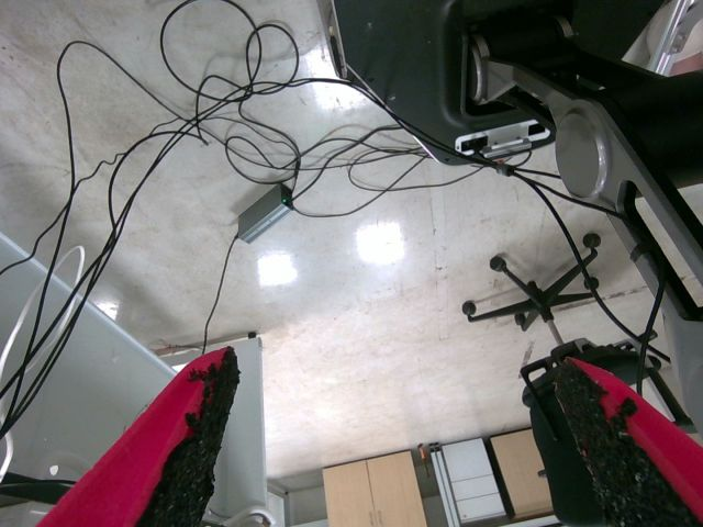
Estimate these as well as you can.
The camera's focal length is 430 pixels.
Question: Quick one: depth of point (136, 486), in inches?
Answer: 2.5in.

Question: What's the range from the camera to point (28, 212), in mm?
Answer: 1279mm.

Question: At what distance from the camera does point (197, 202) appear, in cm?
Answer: 136.6cm.

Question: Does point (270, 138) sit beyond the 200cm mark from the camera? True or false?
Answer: False.

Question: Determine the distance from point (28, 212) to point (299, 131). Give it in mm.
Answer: 863mm.

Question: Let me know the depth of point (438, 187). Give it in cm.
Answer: 148.2cm.

